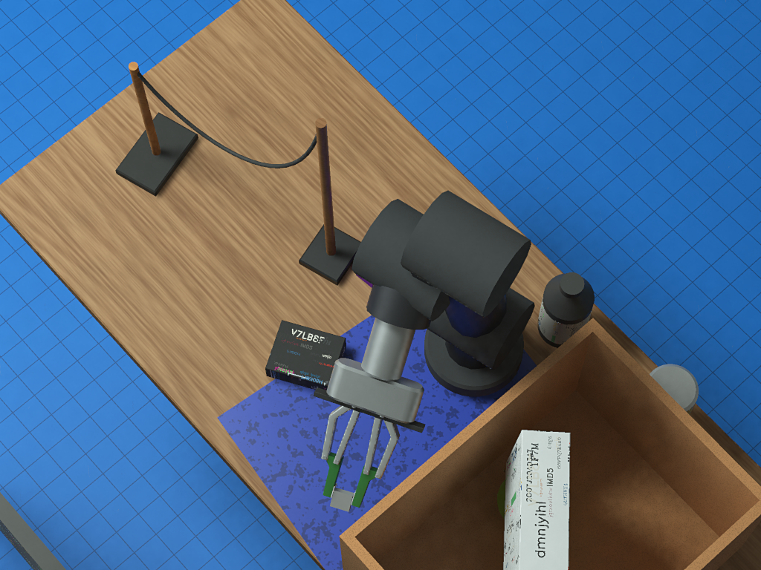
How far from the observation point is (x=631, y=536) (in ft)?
7.590

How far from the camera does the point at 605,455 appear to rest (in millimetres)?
2353

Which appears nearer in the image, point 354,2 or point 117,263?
point 117,263

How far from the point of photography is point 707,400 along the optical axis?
326.0 cm

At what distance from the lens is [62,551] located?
3167 mm

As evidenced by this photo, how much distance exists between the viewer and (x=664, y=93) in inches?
137.30

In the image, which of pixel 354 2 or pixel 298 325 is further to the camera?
pixel 354 2

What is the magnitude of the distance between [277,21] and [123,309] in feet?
1.559

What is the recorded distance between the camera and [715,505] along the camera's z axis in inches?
88.40

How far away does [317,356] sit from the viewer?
237.5 centimetres

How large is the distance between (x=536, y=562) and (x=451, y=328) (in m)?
0.333

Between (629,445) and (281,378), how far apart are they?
17.98 inches

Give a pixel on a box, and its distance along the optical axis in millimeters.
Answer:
[304, 355], 2375 millimeters

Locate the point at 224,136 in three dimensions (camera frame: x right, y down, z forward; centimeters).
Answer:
(-21.4, -20.4, 252.8)

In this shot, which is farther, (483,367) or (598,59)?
(598,59)

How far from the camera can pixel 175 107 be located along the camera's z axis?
2.546 meters

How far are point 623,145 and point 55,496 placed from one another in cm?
122.5

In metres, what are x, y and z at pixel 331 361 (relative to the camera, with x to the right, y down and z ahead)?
(-0.063, 0.099, 2.372)
